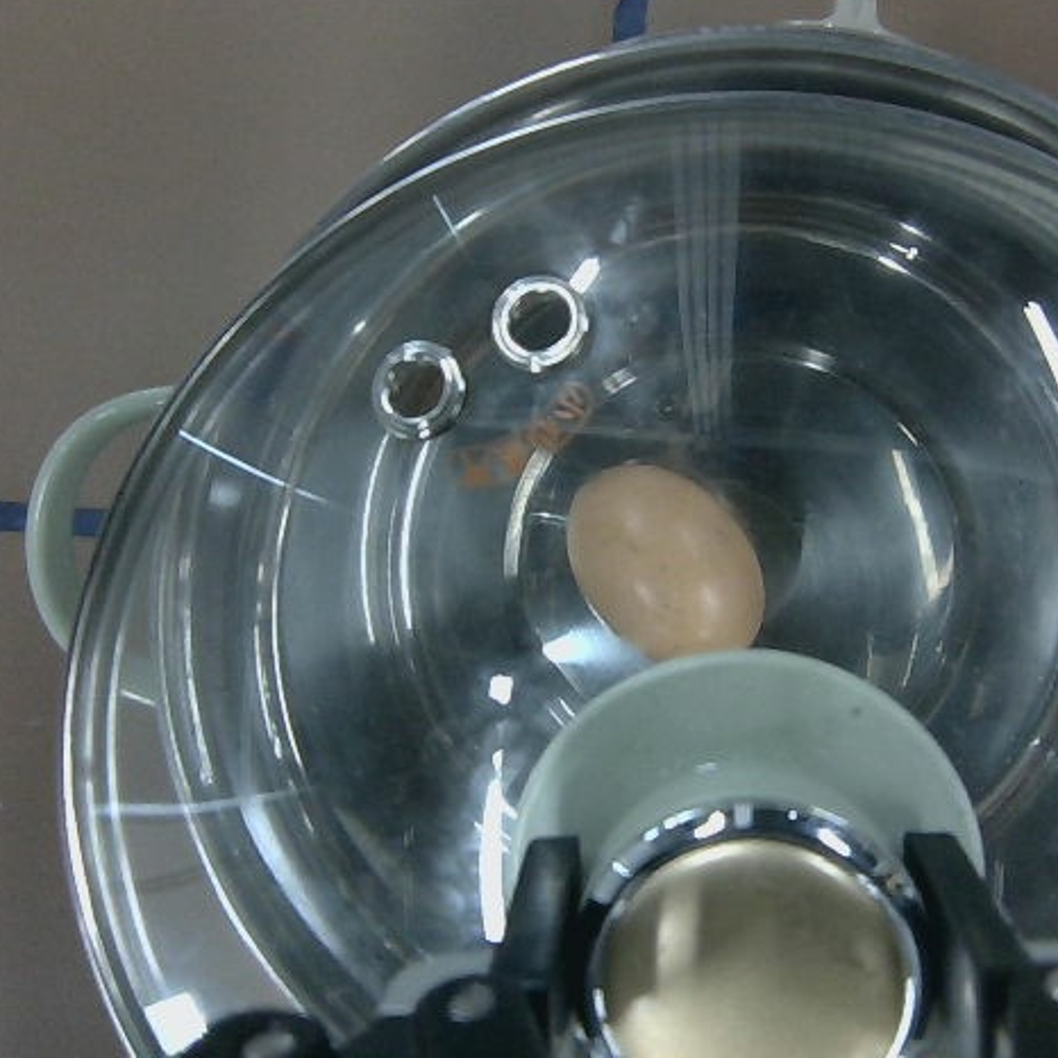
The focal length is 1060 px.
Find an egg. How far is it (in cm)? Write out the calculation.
Position in the image: (664, 559)
Edge pixels: (575, 572), (752, 545)
Span in the image = √((752 - 575)² + (572 - 545)²) = 179 px
Actual span ≈ 4.7 cm
Distance from the camera = focal length · actual span / span in the image = 1060 · 4.7 / 179 = 27.8 cm
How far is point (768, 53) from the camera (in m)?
0.194
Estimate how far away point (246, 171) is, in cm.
33.4
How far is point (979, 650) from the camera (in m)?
0.288
